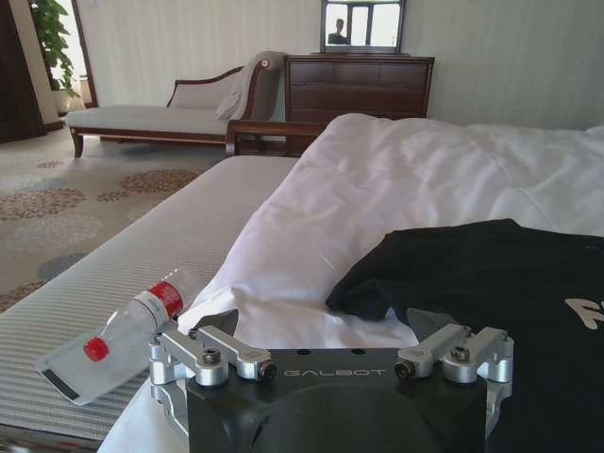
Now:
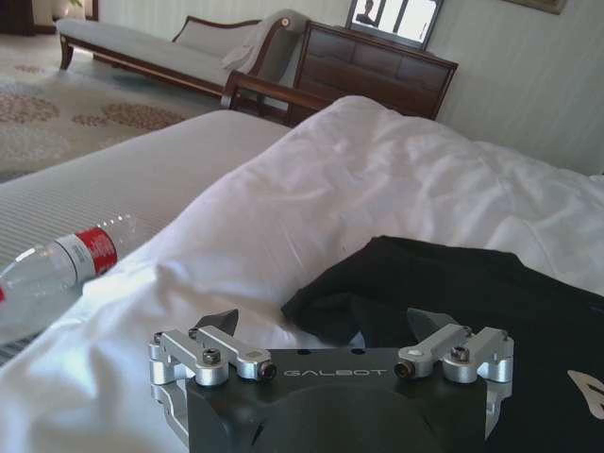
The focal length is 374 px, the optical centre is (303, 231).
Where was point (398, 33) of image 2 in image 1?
[371, 44]
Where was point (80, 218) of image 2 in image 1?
[142, 279]
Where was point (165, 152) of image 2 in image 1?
[192, 207]
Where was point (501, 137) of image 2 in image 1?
[495, 113]
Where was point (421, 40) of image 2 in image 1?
[394, 44]
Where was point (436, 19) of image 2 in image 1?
[403, 21]
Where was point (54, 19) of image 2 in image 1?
[60, 115]
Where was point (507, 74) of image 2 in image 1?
[484, 53]
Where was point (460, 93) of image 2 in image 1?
[444, 83]
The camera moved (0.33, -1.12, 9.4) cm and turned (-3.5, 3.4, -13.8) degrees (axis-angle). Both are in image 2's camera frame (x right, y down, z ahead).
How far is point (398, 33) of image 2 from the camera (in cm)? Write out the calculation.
In image 1: (371, 44)
Lens distortion: small
Without the rotation = (371, 44) rotated by (3.5, -3.4, 13.8) degrees = (396, 37)
Shift in y = 37 - 33 = 4 px, too small to triangulate
Depth ~ 305.8 cm
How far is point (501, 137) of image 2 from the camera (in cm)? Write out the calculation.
In image 1: (495, 113)
Lens distortion: small
Without the rotation = (495, 113) rotated by (3.5, -3.4, 13.8) degrees = (496, 138)
Shift in x = 496 - 501 = -5 px, too small to triangulate
Depth ~ 325.0 cm
